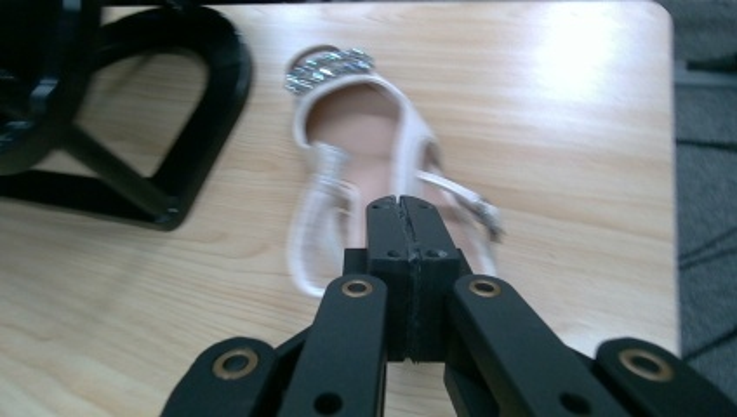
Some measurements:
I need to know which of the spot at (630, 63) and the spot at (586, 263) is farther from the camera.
spot at (630, 63)
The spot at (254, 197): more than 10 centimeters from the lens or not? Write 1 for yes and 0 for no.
1
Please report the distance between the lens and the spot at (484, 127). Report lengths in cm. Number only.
24.6
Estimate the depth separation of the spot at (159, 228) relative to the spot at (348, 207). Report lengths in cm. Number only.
5.6
